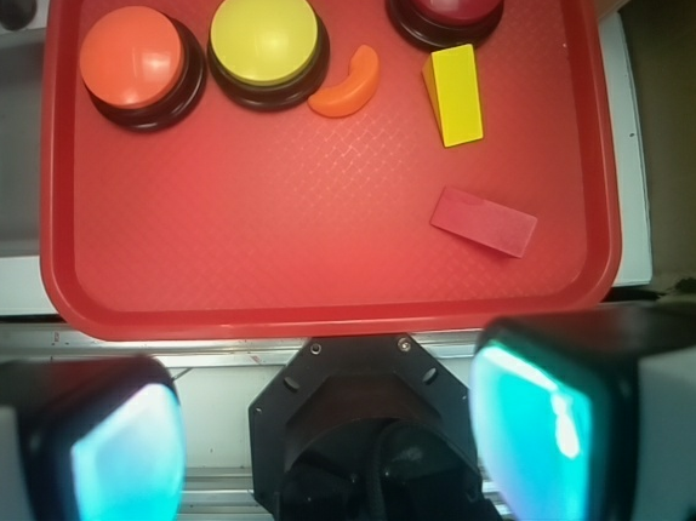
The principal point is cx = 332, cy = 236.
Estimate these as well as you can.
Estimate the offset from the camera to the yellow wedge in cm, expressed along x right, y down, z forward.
[9.2, -10.6, 29.5]
